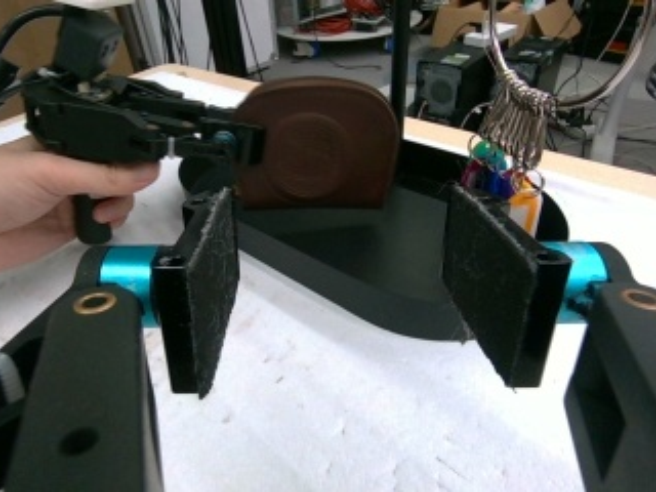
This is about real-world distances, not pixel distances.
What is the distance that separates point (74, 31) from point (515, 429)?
290mm

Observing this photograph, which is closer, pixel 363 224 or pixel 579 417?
pixel 579 417

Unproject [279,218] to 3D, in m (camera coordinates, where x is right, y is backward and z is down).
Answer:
(-0.037, -0.340, -0.021)

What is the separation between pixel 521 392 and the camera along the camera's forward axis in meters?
0.217

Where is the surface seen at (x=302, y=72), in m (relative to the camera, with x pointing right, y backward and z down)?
(-0.150, -2.550, -0.995)

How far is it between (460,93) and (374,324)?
1.422 m

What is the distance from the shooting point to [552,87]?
166.4 cm

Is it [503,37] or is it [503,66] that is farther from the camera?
[503,37]

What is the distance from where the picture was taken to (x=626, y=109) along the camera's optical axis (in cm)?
185.7

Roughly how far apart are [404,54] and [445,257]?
0.227m

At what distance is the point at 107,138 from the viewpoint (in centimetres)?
23.4

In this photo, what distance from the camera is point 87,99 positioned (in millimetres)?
234

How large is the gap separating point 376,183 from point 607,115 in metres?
1.610

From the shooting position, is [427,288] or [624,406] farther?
[427,288]

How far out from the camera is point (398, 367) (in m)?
0.231

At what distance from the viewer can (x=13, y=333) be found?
26.1 centimetres

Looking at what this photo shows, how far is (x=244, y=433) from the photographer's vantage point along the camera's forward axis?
206mm

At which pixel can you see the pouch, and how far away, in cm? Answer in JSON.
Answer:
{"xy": [312, 144], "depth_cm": 27.7}
